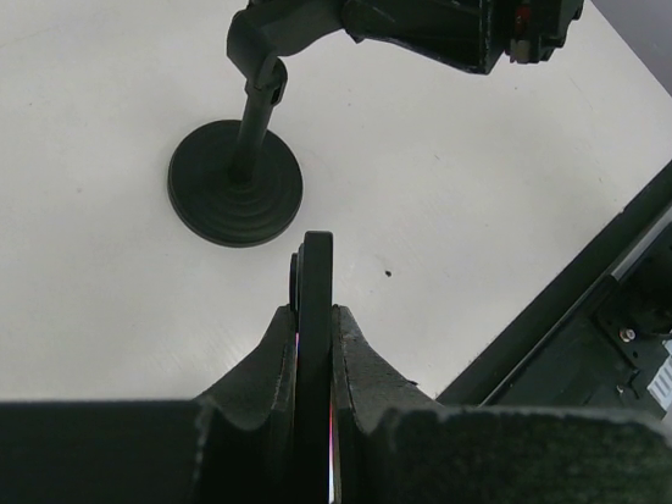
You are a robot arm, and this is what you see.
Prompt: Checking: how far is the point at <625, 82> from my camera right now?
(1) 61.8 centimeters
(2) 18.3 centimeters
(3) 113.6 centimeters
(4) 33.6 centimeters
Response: 1

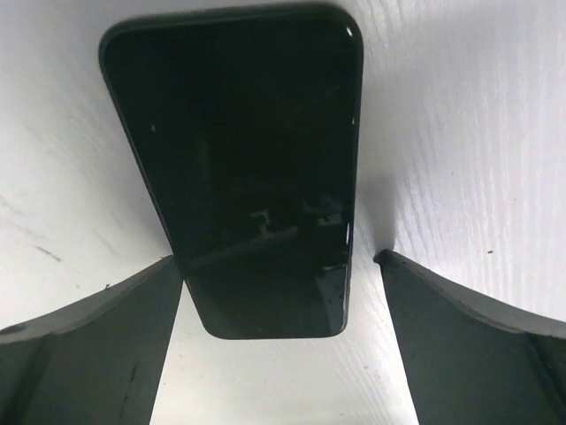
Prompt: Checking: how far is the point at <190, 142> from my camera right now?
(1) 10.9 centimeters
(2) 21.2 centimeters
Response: 1

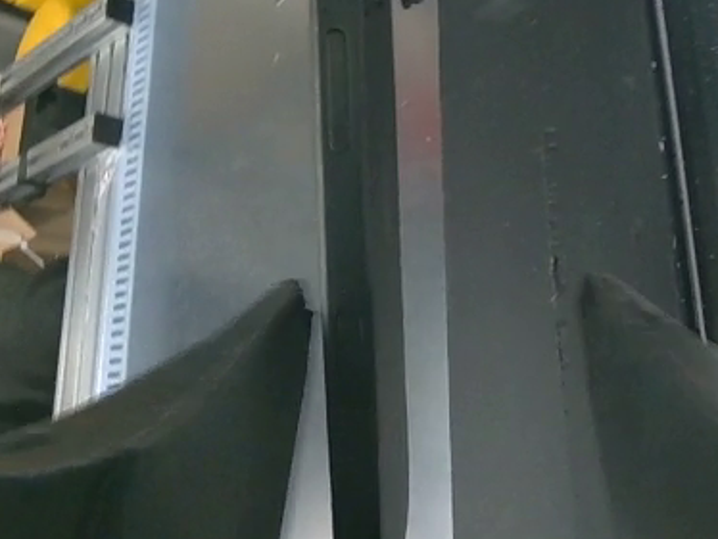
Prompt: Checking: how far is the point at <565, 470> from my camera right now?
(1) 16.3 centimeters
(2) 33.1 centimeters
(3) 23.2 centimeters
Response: 2

